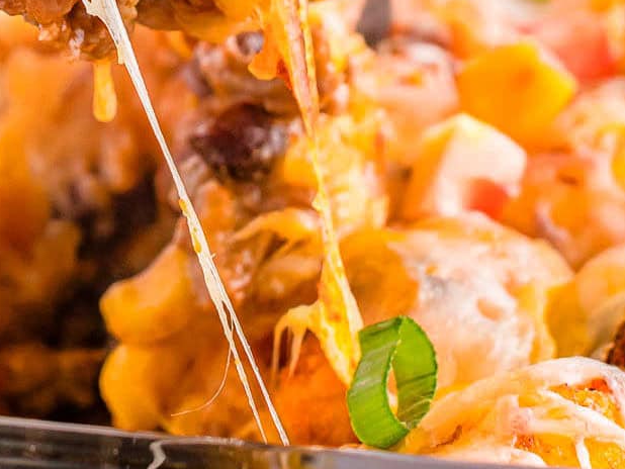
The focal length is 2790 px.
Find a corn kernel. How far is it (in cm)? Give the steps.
Position in the image: (515, 89)
Edge pixels: (459, 79), (571, 97)
Size in the image = sqrt((571 - 459)**2 + (97 - 79)**2) = 113 px
Physical size ~ 1.2 cm
Depth = focal length * physical size / size in the image = 2790 * 1.2 / 113 = 29.6 cm
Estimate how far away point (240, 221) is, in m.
0.260
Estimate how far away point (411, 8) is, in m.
0.301
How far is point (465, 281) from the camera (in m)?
0.252
